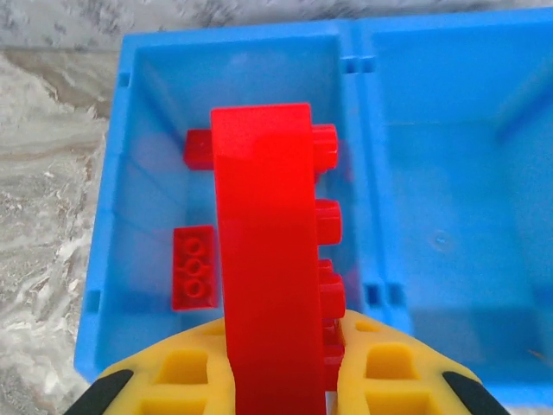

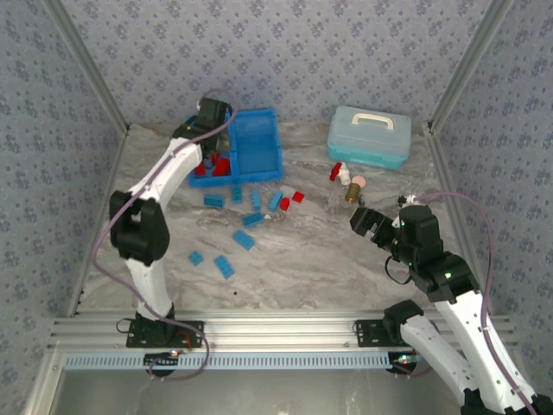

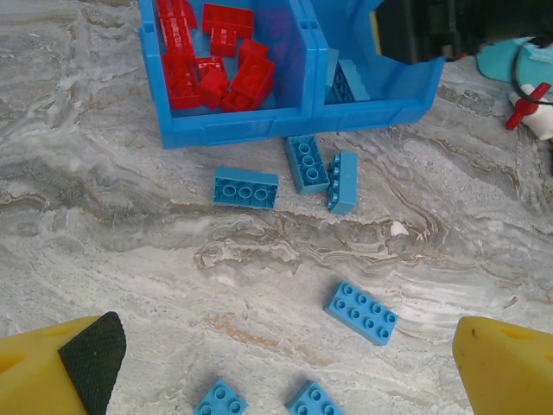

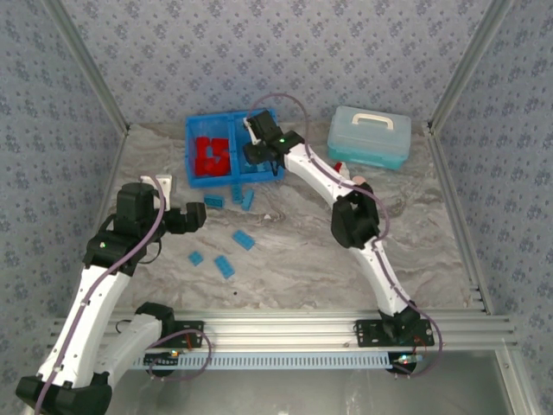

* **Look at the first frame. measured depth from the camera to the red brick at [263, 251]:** 6.4cm
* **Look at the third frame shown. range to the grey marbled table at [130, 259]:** 31.7cm
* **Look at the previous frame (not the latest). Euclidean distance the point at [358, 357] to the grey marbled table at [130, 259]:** 23.5cm
